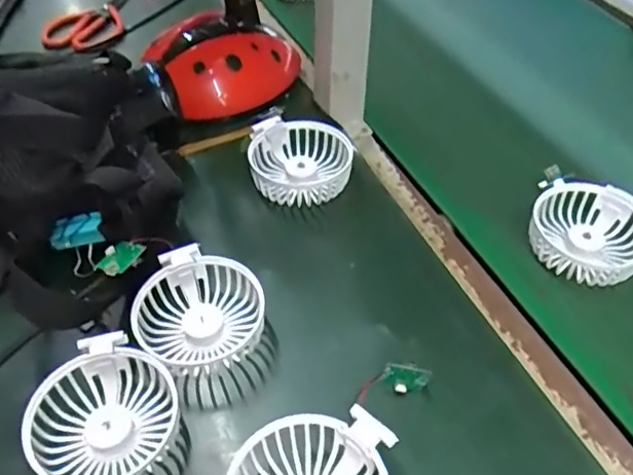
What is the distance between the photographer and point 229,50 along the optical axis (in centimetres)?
60.0

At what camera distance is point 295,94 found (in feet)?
2.033

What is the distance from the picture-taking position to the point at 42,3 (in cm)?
82.7

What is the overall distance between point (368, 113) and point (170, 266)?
0.826 ft

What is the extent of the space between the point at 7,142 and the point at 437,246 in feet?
1.091

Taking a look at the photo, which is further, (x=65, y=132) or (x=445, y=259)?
(x=445, y=259)

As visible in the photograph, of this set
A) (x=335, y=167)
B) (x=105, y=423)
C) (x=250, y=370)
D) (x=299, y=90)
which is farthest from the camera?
(x=299, y=90)

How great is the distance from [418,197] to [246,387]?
223 mm

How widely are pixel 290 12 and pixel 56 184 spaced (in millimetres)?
476

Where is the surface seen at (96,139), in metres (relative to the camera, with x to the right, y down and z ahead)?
(-0.156, -0.069, 0.420)

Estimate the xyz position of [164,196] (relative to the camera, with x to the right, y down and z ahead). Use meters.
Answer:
(-0.113, -0.030, 0.444)

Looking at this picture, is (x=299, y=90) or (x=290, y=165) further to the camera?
(x=299, y=90)

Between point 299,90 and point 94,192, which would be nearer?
point 94,192

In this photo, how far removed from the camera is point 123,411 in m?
0.372

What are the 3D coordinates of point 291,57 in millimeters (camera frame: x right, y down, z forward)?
(-28, -197, 654)

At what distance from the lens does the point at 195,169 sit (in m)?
0.574

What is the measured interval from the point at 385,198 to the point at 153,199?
196 mm

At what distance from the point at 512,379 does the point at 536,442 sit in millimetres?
44

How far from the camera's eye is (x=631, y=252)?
1.507 ft

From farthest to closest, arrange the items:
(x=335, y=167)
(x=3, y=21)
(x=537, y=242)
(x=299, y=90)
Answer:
(x=3, y=21), (x=299, y=90), (x=335, y=167), (x=537, y=242)

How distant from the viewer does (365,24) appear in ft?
1.713

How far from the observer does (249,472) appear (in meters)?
0.361

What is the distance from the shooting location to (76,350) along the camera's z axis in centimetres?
39.1
